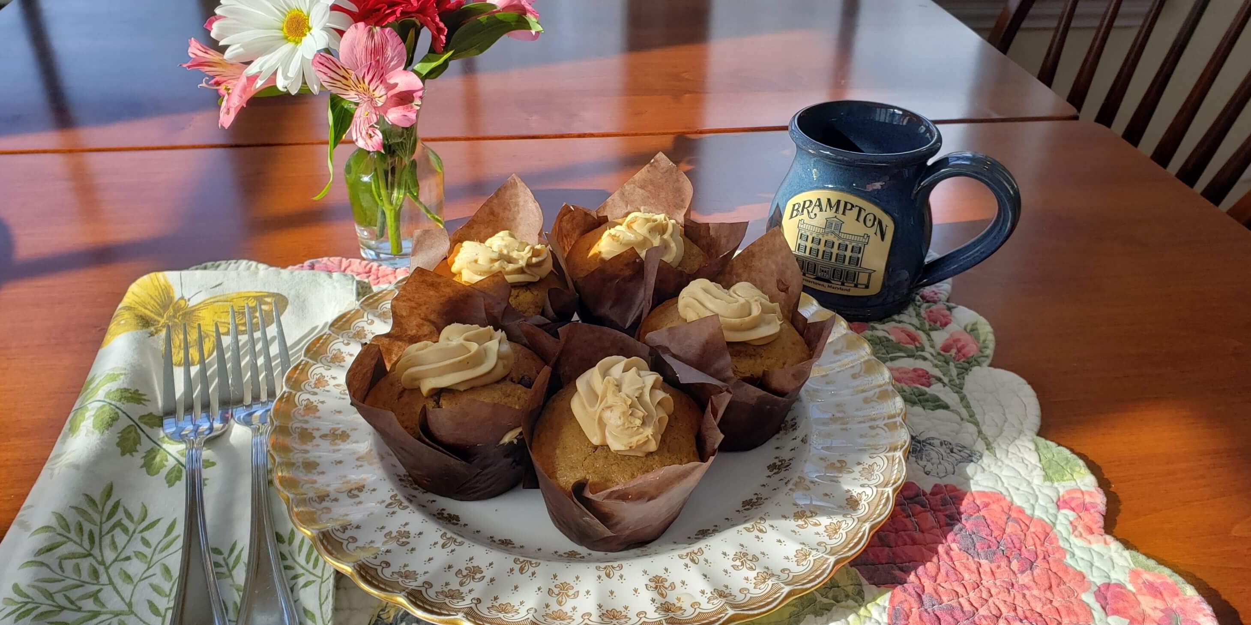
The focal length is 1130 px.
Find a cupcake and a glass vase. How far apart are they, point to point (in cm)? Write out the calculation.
Cupcake: at (618, 439), depth: about 46.0 cm
Glass vase: at (394, 194), depth: about 60.3 cm
Gap in the image plane: about 16.7 cm
Depth gap = 60.3 - 46.0 = 14.3 cm
Distance = sqrt(gap in the image plane^2 + depth gap^2) = sqrt(16.7^2 + 14.3^2) = 22.0 cm
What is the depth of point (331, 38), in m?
0.513
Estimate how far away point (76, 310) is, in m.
0.588
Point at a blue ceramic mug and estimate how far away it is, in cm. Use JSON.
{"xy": [877, 205], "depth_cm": 55.6}
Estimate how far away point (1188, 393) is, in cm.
54.0
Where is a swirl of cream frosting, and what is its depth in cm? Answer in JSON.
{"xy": [456, 360], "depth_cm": 48.6}
